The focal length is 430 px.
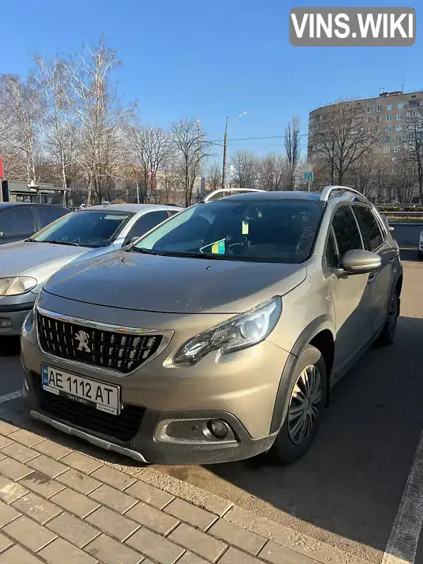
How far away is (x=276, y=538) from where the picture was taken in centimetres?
215

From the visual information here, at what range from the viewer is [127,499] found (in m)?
2.40

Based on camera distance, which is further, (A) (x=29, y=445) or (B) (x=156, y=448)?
(A) (x=29, y=445)

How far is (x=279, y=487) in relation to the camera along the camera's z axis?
2.56m

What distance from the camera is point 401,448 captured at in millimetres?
3004

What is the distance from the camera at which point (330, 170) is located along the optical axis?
4656cm

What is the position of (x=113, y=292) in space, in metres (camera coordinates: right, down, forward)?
(-0.58, 0.06, 2.55)

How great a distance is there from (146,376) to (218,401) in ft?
1.27

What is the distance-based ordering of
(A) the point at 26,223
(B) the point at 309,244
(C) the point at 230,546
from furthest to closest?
(A) the point at 26,223 > (B) the point at 309,244 > (C) the point at 230,546

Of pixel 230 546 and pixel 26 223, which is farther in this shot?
pixel 26 223

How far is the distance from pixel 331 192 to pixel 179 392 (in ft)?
8.44

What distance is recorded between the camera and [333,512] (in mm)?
2350

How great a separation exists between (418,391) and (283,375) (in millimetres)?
2200

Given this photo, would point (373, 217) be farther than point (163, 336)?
Yes

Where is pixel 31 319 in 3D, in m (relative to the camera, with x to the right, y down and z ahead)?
(-1.22, 0.26, 2.93)

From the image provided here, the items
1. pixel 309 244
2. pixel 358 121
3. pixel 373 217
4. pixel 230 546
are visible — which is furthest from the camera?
pixel 358 121

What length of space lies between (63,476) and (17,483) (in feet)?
0.82

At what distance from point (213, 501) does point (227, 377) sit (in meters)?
0.78

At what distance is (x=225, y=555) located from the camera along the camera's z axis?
6.63 feet

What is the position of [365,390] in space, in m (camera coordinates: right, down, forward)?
(1.42, 1.00, 3.98)

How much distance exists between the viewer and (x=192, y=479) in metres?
2.63

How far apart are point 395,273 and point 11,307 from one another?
422cm

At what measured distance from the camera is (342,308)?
3240 mm
